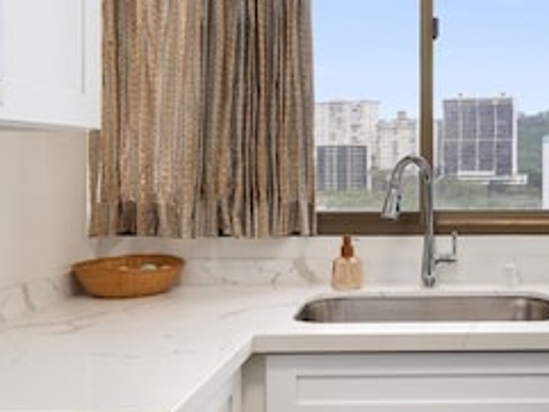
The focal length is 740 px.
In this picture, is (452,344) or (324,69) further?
(324,69)

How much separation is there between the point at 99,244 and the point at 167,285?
1.02 feet

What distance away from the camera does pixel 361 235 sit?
7.66 ft

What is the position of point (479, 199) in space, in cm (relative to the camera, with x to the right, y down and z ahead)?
(67, -2, 233)

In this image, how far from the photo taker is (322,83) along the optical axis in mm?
2409

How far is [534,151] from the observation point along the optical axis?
2.30m

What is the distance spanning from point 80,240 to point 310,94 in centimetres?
80

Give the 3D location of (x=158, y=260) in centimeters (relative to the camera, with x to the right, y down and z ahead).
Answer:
(-33, 16, 237)

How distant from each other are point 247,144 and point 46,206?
1.84 feet

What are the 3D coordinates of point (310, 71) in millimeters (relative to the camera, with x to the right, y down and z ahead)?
(117, -408, 2249)

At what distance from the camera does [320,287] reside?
231cm

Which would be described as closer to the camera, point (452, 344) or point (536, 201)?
point (452, 344)

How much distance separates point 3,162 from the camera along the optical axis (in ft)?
6.37

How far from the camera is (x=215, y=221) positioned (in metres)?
2.32

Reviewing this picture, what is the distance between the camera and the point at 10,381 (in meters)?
1.43

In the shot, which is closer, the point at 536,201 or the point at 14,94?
the point at 14,94

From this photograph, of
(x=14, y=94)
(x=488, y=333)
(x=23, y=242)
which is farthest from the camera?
(x=23, y=242)

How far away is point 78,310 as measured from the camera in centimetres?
206

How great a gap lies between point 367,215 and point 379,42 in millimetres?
564

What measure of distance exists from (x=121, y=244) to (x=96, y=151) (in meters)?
0.31

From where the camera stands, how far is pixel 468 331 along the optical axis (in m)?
1.65

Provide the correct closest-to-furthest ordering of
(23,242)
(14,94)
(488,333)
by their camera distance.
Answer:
(14,94) → (488,333) → (23,242)

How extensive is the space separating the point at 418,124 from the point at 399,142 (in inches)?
3.3
